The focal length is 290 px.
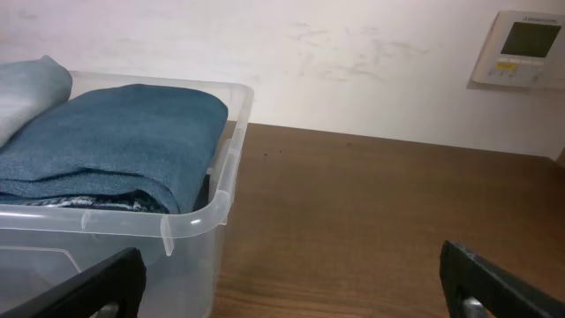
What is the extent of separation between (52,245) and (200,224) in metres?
0.102

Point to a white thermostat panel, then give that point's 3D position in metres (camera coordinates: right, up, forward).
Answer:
[521, 48], at (0.448, 0.204, 0.526)

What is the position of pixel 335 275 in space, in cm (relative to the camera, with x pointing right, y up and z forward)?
(5.8, -12.4, 30.1)

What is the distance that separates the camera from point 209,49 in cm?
57.1

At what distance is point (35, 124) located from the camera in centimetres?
27.1

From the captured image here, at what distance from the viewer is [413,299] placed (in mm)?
284

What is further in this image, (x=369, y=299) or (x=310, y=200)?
(x=310, y=200)

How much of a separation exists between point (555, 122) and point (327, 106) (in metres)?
0.477

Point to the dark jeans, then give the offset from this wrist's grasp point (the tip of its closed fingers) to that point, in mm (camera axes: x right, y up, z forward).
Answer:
(124, 132), offset (-138, 57, 160)

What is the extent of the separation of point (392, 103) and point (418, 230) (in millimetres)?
310

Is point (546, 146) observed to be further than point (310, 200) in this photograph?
Yes

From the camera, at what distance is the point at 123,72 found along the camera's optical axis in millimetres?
605

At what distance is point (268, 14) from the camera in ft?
1.756

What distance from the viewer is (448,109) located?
0.596m

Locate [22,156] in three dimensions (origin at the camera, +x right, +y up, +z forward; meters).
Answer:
(-0.203, 0.001, 0.223)

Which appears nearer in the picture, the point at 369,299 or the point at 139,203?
the point at 139,203

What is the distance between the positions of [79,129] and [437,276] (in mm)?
295

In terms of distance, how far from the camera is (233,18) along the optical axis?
0.542m

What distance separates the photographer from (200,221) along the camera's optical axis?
0.530ft
